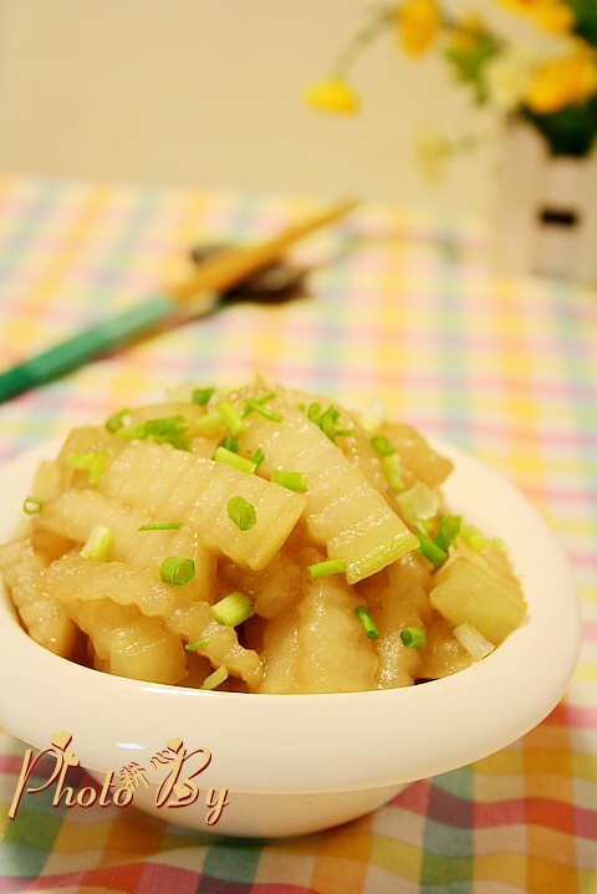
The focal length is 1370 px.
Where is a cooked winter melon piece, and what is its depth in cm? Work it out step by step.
Position in the image: (149, 606)
Endpoints: (52, 563), (259, 660)
Span in pixels = sqrt((259 - 52)^2 + (660 - 563)^2) = 229 px
Actual span: about 5.5 cm
Depth = focal length * actual span / span in pixels = 1370 * 5.5 / 229 = 32.9 cm
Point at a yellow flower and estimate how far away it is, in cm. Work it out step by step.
Position in the image: (332, 97)
Endpoints: (306, 91), (360, 102)
Span in pixels = sqrt((360 - 306)^2 + (102 - 91)^2) = 55 px
Actual span: about 2.5 cm
Depth = focal length * actual span / span in pixels = 1370 * 2.5 / 55 = 62.3 cm
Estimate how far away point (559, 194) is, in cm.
62.5
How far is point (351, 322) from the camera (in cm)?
61.5
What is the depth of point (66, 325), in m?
0.601
